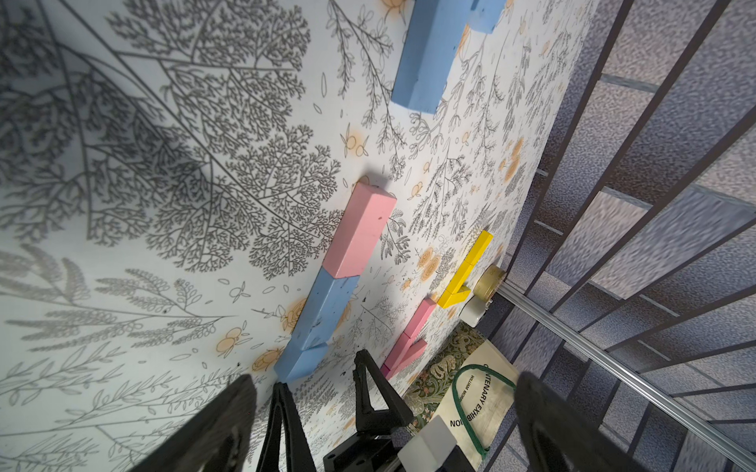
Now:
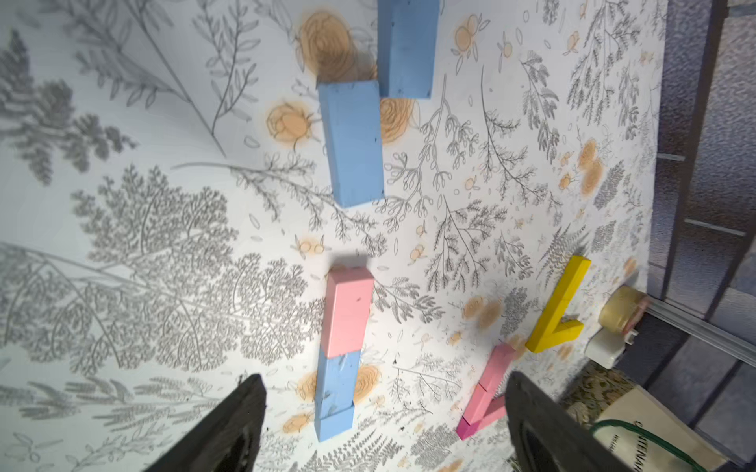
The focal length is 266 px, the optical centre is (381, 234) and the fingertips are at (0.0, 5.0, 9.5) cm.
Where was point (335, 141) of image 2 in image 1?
[433, 28]
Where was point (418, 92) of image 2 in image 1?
[488, 22]
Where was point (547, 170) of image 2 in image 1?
[499, 149]
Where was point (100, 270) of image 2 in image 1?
[120, 56]
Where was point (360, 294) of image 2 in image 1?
[382, 212]
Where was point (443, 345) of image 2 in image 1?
[398, 290]
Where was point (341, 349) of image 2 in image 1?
[348, 271]
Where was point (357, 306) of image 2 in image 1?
[376, 226]
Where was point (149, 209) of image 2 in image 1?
out of view
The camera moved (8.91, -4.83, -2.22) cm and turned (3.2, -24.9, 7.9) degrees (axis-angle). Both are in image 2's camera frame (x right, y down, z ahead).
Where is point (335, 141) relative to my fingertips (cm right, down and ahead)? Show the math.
Same point in image 1: (433, 28)
Lens distortion: small
With the camera's turn undone = (433, 28) rotated by (-3.2, 24.9, -7.9) degrees = (532, 4)
Parallax in x = 532 − 335 = 197 px
Pixels from centre = 532 − 381 = 151 px
Depth = (focal length × move right − pixels from centre × move ahead) ÷ parallax = (266 × 8.91 − 151 × (-2.22)) ÷ 197 = (2370.06 − (-335.22)) ÷ 197 = 2705.28 ÷ 197 = 13.7 cm
Right of the camera ≈ -2.4 cm
Down from the camera ≈ -4.5 cm
From the fingertips = (right, down, depth) − fingertips = (-2.4, -4.5, 13.7) − (0.0, 5.0, 9.5) = (-2.4, -9.5, 4.2) cm
Between the fingers? no
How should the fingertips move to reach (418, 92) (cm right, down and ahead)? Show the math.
Same point in image 1: (488, 22)
Lens distortion: small
With the camera's turn undone = (488, 22) rotated by (-3.2, 24.9, -7.9) degrees = (608, -38)
Parallax in x = 608 − 418 = 190 px
Pixels from centre = 608 − 381 = 227 px
Depth = (focal length × move right − pixels from centre × move ahead) ÷ parallax = (266 × 8.91 − 227 × (-2.22)) ÷ 190 = (2370.06 − (-503.94)) ÷ 190 = 2874 ÷ 190 = 15.1 cm
Right of the camera ≈ 2.1 cm
Down from the camera ≈ -7.6 cm
From the fingertips = (right, down, depth) − fingertips = (2.1, -7.6, 15.1) − (0.0, 5.0, 9.5) = (2.1, -12.6, 5.6) cm
Between the fingers? no
